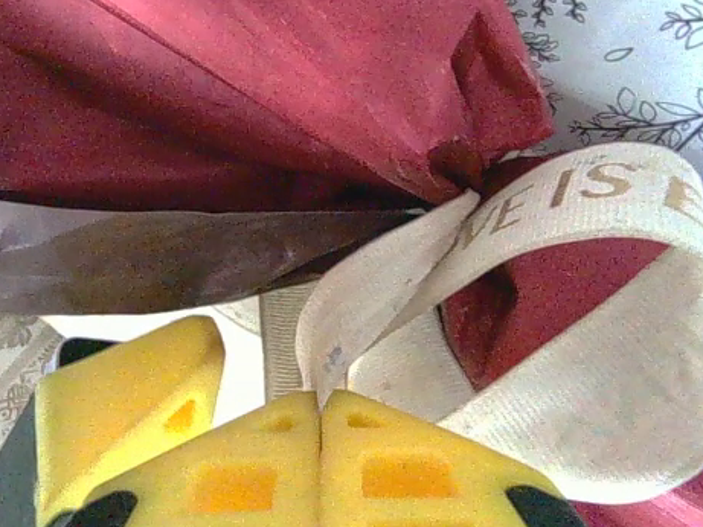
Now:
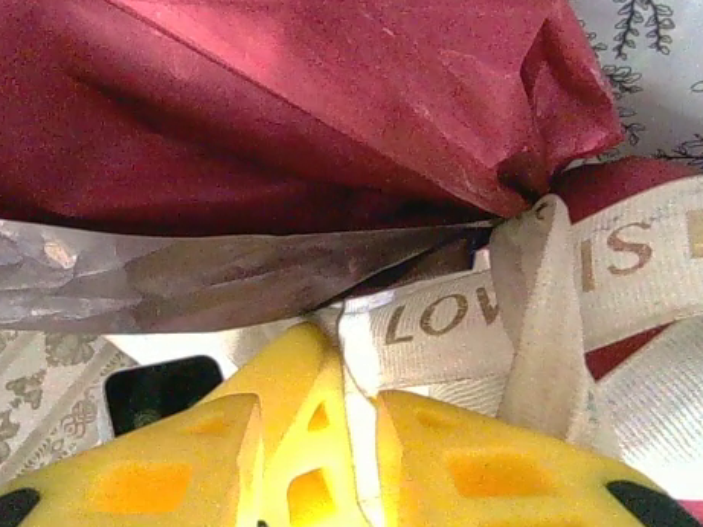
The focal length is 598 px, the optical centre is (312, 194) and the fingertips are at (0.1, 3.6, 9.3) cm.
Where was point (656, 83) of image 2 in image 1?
[572, 52]
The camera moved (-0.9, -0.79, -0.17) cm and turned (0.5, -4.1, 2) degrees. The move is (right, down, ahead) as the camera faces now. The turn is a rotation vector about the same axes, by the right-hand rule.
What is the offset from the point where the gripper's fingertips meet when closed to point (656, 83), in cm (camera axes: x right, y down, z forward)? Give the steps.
In image 1: (572, 52)
Lens distortion: small
Without the rotation = (572, 52) rotated by (-0.5, 4.1, -2) degrees = (619, 43)
Disparity in y = 43 - 83 = -40 px
Pixels from centre = 43 - 194 = -151 px
Depth = (focal length * move down - pixels from centre * move ahead) / disparity = (598 * (-0.79) - (-151) * (-0.17)) / (-40) = (-472.42 - 25.67) / (-40) = -498.09 / (-40) = 12.5 cm
Right of the camera = (x - centre x) * depth / focal length = (656 - 312) * 12.5 / 598 = 7.2 cm
Down from the camera = (y - centre y) * depth / focal length = (83 - 194) * 12.5 / 598 = -2.3 cm
From the fingertips = (right, down, depth) - fingertips = (7.2, -2.3, 12.5) - (0.1, 3.6, 9.3) = (7.1, -5.9, 3.2) cm
Between the fingers? no
